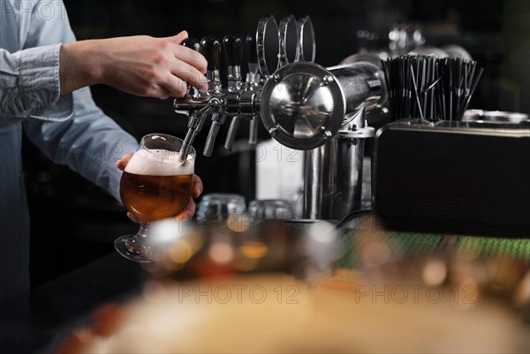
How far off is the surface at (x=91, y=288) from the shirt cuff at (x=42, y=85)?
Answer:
They're about 0.30 m apart.
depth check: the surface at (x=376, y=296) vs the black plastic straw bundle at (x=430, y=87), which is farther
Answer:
The more distant is the black plastic straw bundle at (x=430, y=87).
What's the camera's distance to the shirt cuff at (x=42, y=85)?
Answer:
That's 1.63 m.
